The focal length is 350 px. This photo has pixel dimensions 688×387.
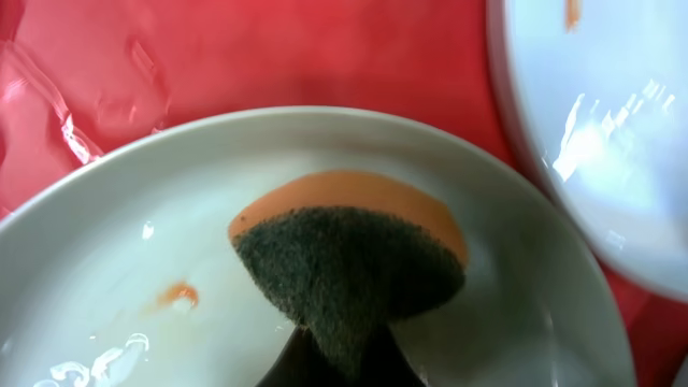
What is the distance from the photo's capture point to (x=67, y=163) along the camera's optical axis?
0.295ft

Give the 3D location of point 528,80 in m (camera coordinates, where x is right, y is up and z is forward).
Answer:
(0.058, 0.036, 0.110)

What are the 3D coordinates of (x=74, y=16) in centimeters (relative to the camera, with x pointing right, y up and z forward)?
(-7.0, 4.6, 8.9)

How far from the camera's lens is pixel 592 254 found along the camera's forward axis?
0.376ft

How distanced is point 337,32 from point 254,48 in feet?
0.081

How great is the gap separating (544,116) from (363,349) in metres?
0.094

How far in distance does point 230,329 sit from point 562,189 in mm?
112

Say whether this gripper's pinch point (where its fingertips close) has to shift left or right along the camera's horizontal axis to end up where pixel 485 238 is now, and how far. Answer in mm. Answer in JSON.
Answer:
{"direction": "right", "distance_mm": 45}

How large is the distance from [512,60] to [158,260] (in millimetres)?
120

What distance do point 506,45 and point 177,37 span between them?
9.9 centimetres

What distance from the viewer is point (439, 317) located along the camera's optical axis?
0.352ft

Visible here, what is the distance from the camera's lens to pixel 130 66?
0.092 meters

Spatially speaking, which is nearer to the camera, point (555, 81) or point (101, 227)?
point (101, 227)

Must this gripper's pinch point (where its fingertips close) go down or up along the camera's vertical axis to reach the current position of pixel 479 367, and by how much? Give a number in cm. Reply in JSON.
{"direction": "down", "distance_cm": 2.3}

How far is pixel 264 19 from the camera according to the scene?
99mm

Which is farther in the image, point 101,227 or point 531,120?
point 531,120

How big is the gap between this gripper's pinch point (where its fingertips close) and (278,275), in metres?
0.025

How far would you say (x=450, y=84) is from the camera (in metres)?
0.112

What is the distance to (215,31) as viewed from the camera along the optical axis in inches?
3.80

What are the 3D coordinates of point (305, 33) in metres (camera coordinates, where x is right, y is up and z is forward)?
(-0.011, 0.047, 0.102)

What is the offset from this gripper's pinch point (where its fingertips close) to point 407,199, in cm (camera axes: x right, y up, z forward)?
(1.9, 3.2, 0.4)

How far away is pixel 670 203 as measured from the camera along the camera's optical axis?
0.412ft

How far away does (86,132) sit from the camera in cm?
9.1
